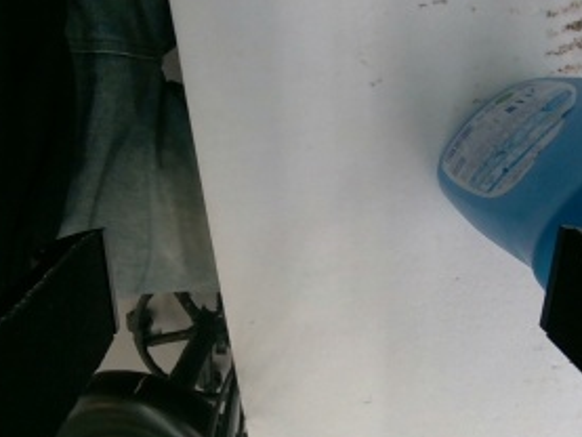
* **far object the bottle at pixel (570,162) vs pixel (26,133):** Pixel (26,133).
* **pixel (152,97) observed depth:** 39 cm.
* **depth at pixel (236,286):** 34 cm.
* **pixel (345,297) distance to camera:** 33 cm.
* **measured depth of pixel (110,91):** 37 cm.
